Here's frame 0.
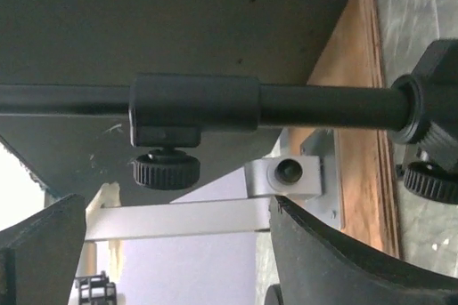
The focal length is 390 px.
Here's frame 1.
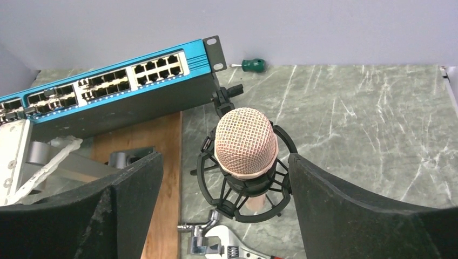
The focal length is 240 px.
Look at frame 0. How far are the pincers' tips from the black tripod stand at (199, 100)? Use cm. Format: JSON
{"value_cm": 4.8}
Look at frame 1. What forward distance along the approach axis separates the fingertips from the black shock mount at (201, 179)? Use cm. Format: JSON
{"value_cm": 2.2}
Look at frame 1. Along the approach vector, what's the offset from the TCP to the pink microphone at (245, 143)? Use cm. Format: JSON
{"value_cm": 1.1}
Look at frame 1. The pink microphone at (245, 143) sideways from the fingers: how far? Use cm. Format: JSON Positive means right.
{"right_cm": 1.4}
